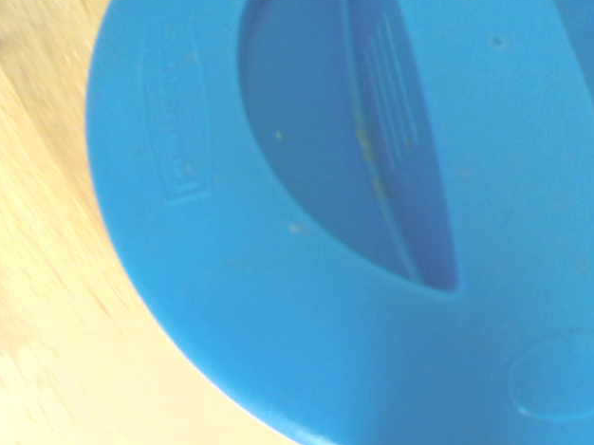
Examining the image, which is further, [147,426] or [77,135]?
[147,426]

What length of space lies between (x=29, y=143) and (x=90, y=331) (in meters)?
0.120

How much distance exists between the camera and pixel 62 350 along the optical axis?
0.360 meters

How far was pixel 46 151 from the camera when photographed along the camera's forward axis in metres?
0.318

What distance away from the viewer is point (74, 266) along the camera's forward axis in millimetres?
343

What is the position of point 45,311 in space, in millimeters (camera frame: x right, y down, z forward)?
(-151, 54, 349)

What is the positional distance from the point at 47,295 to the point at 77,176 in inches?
3.00

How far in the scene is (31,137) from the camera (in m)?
0.314

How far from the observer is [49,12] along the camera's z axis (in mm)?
296

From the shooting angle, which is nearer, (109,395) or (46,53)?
(46,53)

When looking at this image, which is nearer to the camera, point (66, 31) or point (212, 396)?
point (66, 31)

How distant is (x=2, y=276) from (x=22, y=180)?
0.060m

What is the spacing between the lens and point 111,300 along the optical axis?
1.165 feet

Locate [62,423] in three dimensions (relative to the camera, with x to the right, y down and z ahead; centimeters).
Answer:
(-15.2, 13.0, 37.7)

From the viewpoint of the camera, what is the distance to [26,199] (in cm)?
32.4

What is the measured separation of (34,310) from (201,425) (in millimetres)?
137

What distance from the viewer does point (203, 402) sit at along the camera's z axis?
39.5cm

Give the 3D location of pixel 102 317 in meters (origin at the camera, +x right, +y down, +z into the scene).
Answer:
(-0.120, 0.059, 0.358)

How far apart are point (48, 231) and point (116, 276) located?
4.6 cm

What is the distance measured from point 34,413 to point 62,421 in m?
0.018

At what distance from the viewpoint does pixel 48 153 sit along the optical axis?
0.319m
